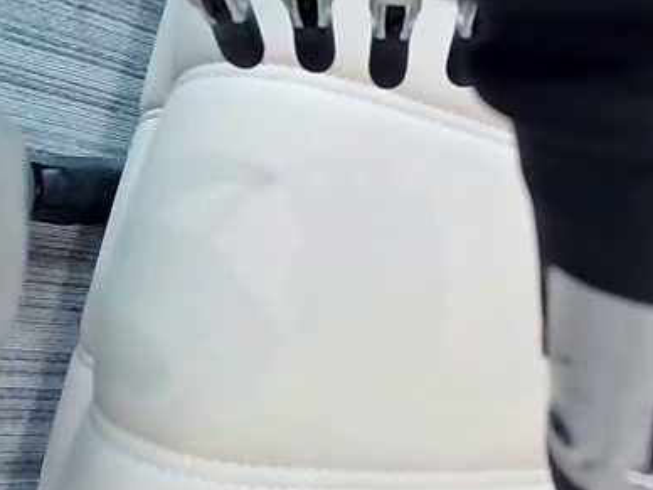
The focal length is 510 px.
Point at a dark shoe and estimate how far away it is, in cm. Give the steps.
Location: (74, 187)
Edge pixels: (76, 157), (76, 223)
Span in the image = 223 - 157 = 66 px
Real span ≈ 6.6 cm
Distance = focal length × real span / span in the image = 510 × 6.6 / 66 = 51.0 cm
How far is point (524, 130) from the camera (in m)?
0.060
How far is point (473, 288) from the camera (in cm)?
26.2
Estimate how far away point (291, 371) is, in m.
0.224
